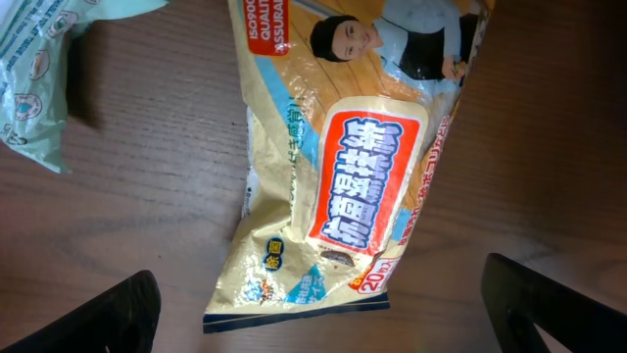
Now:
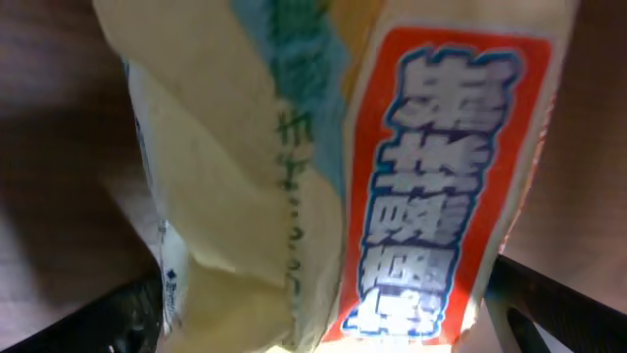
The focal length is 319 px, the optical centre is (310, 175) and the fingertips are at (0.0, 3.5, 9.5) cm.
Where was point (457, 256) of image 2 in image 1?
[377, 209]
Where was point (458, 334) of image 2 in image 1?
[376, 252]
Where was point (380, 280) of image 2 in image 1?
[341, 213]
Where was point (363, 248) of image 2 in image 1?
[331, 194]
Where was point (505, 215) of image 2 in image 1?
[400, 195]
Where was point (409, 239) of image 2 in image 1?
[354, 196]
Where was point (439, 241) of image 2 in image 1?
[368, 200]
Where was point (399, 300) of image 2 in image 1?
[349, 225]
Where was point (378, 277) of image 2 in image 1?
[340, 212]
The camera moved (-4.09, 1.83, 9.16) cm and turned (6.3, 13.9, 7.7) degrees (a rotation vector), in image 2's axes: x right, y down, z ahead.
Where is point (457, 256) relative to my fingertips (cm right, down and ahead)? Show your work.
Match in image 1: (377, 209)
Lens distortion: small
Corrected for the turn = (377, 209) rotated by (-6.3, -13.9, -7.7) degrees = (306, 240)
Parallax in x = 306 - 457 = -151 px
Pixels from centre = 306 - 310 = -4 px
Depth = (focal length * move right - pixels from centre * move ahead) / parallax = (319 * (-4.09) - (-4) * 9.16) / (-151) = (-1304.71 - (-36.64)) / (-151) = -1268.07 / (-151) = 8.4 cm
Right of the camera = (x - centre x) * depth / focal length = (457 - 310) * 8.4 / 319 = 3.9 cm
Down from the camera = (y - centre y) * depth / focal length = (256 - 175) * 8.4 / 319 = 2.1 cm
From the fingertips = (right, down, depth) - fingertips = (3.9, 2.1, 8.4) - (0.0, 3.5, 9.5) = (3.9, -1.4, -1.1) cm
Is that point where the fingertips would close? maybe
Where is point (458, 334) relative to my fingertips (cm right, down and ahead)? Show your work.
Match in image 1: (376, 252)
Lens distortion: small
Corrected for the turn = (376, 252) rotated by (-6.3, -13.9, -7.7) degrees = (311, 283)
Parallax in x = 311 - 458 = -147 px
Pixels from centre = 311 - 310 = 1 px
Depth = (focal length * move right - pixels from centre * move ahead) / parallax = (319 * (-4.09) - 1 * 9.16) / (-147) = (-1304.71 - 9.16) / (-147) = -1313.87 / (-147) = 8.9 cm
Right of the camera = (x - centre x) * depth / focal length = (458 - 310) * 8.9 / 319 = 4.1 cm
Down from the camera = (y - centre y) * depth / focal length = (334 - 175) * 8.9 / 319 = 4.4 cm
From the fingertips = (right, down, depth) - fingertips = (4.1, 4.4, 8.9) - (0.0, 3.5, 9.5) = (4.1, 0.9, -0.6) cm
Is that point where the fingertips would close? maybe
